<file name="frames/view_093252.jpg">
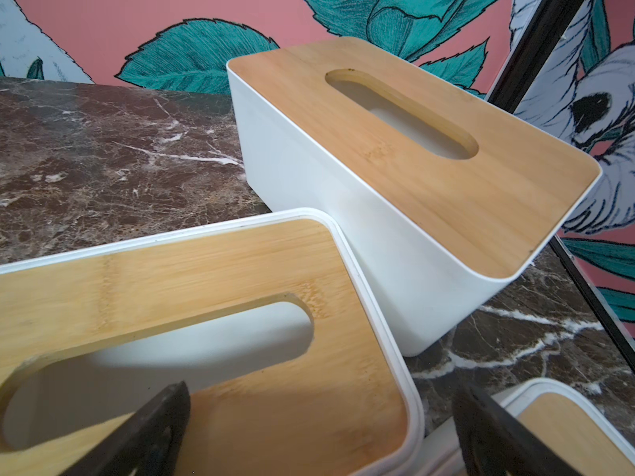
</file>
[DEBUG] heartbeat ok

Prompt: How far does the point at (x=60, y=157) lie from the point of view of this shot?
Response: about 258 mm

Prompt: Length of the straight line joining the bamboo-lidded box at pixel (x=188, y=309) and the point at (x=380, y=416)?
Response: about 90 mm

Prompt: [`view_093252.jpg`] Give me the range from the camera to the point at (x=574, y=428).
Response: about 101 mm

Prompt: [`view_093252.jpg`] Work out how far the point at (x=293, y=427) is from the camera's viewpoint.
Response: about 95 mm

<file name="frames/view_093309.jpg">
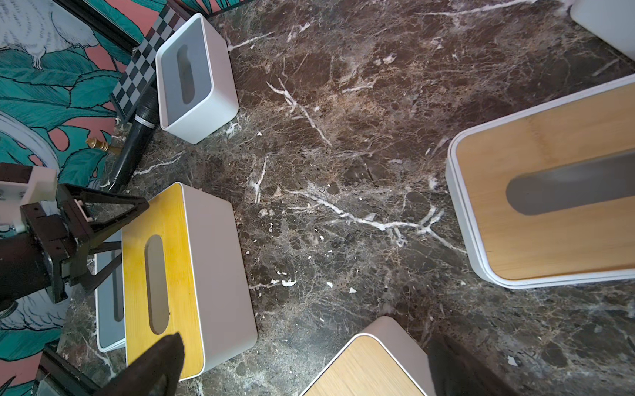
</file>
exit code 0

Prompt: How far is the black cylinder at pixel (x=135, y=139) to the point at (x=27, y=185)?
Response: about 262 mm

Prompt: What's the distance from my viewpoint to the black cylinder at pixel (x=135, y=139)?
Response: about 487 mm

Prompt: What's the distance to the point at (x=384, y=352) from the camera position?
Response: about 180 mm

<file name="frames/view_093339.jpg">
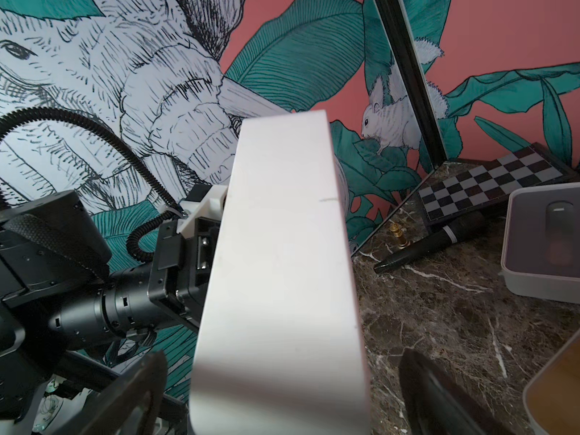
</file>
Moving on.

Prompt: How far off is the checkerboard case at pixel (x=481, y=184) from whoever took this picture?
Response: about 549 mm

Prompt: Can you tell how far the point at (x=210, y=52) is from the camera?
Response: about 451 mm

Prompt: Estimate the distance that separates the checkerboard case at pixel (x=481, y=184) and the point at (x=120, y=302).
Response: about 669 mm

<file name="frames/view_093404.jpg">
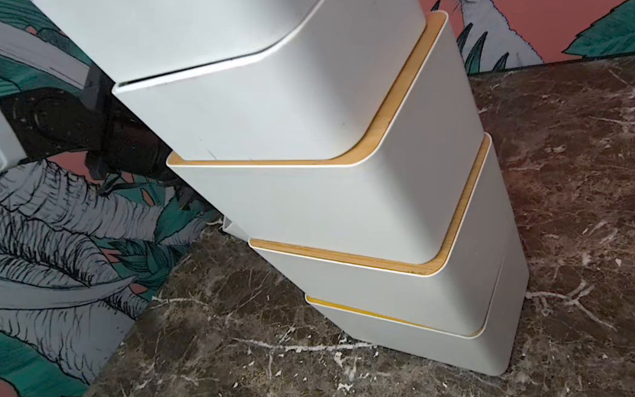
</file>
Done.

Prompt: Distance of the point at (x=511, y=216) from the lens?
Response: about 345 mm

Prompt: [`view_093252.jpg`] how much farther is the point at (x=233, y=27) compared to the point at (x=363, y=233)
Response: about 191 mm

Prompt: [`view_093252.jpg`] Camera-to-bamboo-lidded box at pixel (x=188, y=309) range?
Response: about 119 mm

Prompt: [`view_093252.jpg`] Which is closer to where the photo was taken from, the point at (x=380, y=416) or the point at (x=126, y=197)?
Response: the point at (x=380, y=416)

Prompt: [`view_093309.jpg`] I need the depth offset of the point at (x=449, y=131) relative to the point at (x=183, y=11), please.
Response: about -210 mm

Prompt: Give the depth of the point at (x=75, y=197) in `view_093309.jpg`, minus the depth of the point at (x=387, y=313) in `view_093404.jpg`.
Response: -116 mm

